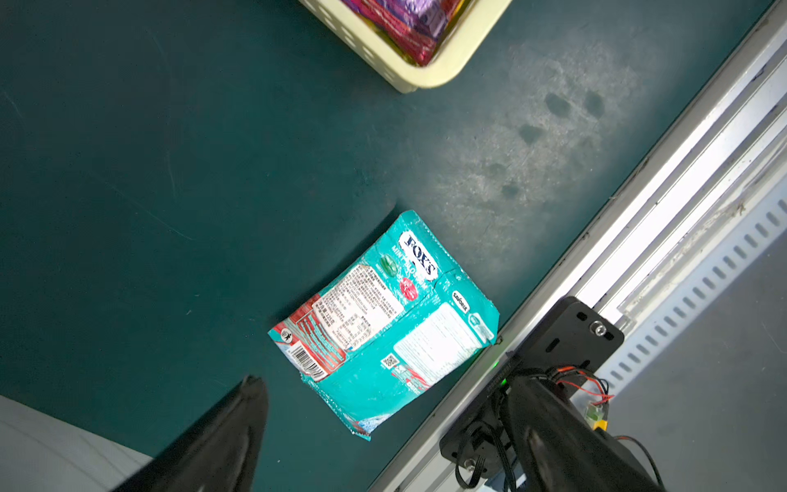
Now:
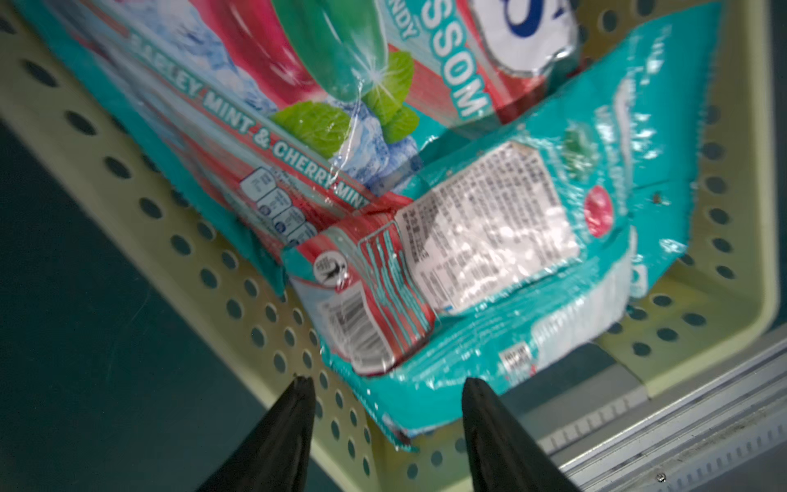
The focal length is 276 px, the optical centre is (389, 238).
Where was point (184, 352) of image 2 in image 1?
[220, 136]
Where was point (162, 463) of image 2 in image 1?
[246, 274]
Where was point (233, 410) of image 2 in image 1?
[284, 192]
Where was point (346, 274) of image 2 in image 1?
moved
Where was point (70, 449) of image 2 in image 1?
[171, 279]
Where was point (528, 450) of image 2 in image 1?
on the gripper
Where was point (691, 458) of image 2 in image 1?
out of view
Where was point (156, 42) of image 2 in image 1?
out of view
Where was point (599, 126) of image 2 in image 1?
moved
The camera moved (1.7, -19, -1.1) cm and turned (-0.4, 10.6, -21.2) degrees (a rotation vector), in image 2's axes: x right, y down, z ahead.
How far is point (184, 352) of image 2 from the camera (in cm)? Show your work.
Same point in image 1: (220, 136)
Lens distortion: small
With the camera's turn undone = (220, 136) rotated by (0.4, -10.6, 21.2) degrees = (199, 49)
Shift in y = 49 - 352 = -303 px
Pixels from centre = 49 - 238 = -189 px
Depth = (focal length × move down - pixels from centre × move ahead) / shift = (276 × (-19) - (-189) × (-1.1)) / (-303) = (-5244 - 207.9) / (-303) = -5451.9 / (-303) = 18.0 cm
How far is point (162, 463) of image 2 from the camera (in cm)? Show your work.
Same point in image 1: (246, 274)
Lens distortion: small, but non-square pixels can throw off triangulation
Estimated depth ≈ 21.5 cm
